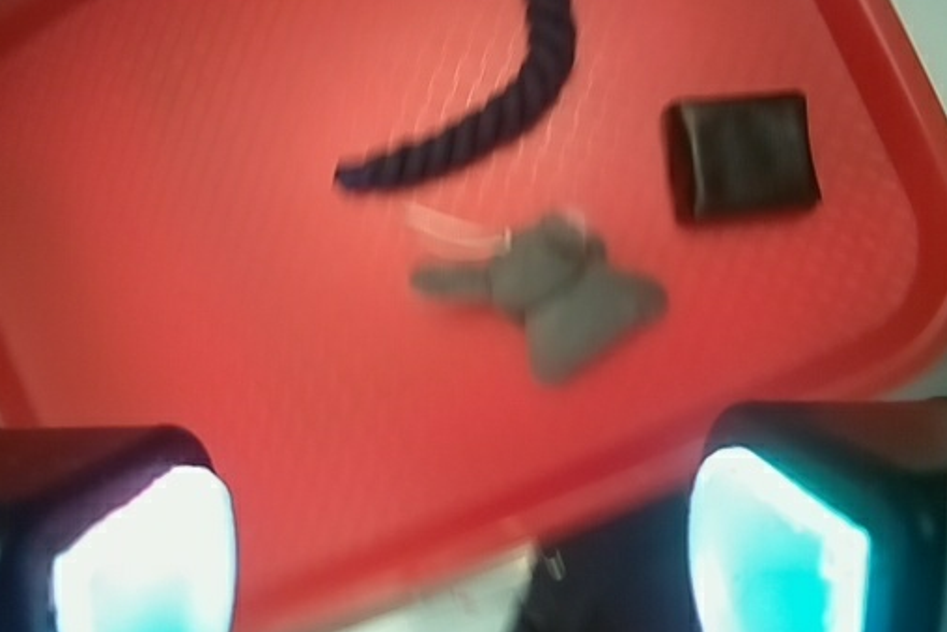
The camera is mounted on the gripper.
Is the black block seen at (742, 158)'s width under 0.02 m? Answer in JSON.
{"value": false}
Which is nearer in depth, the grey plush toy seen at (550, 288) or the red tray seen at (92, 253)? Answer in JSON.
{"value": "grey plush toy"}
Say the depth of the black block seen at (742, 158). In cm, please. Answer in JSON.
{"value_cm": 21.7}
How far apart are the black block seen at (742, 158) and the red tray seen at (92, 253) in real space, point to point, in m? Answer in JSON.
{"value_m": 0.272}
